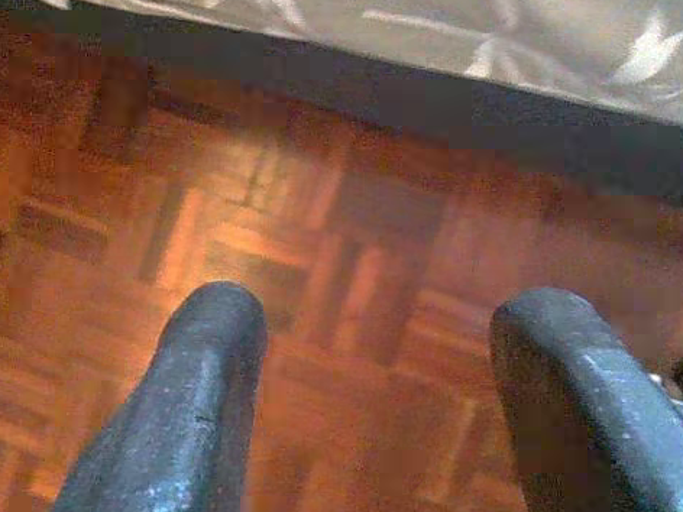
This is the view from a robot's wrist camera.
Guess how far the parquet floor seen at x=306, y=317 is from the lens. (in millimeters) 679 millimeters
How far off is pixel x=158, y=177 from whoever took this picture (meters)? 0.716 meters
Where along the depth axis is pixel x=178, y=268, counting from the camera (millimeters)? 700 millimeters
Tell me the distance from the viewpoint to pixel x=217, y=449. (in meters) 0.062 meters
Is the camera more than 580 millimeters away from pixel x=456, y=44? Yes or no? no
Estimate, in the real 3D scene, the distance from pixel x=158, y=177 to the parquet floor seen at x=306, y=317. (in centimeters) 25.0 centimeters
